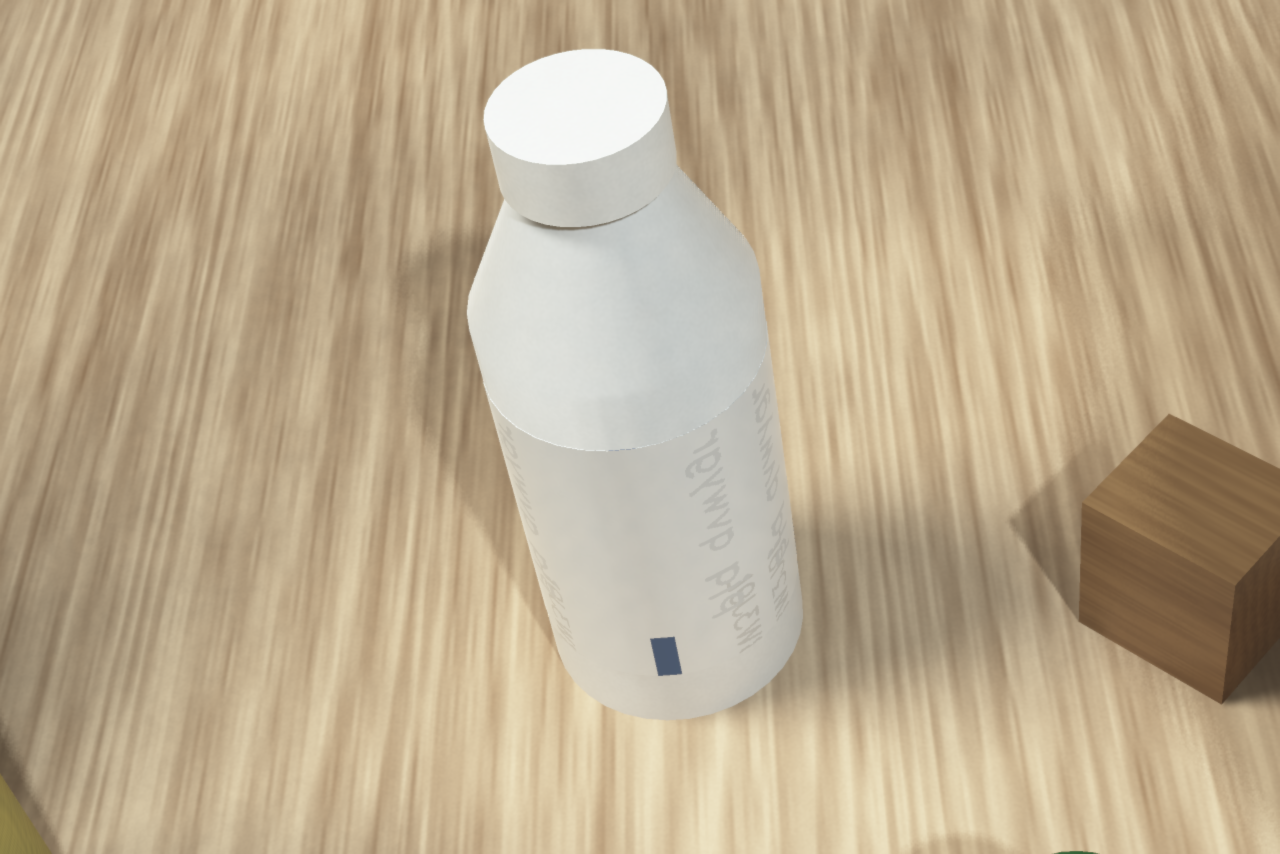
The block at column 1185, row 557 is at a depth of 370 mm.
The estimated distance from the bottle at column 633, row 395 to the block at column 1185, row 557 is 109 mm.
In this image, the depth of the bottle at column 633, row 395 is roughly 339 mm.
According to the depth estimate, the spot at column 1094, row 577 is 395 mm from the camera.
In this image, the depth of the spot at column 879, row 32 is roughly 554 mm.
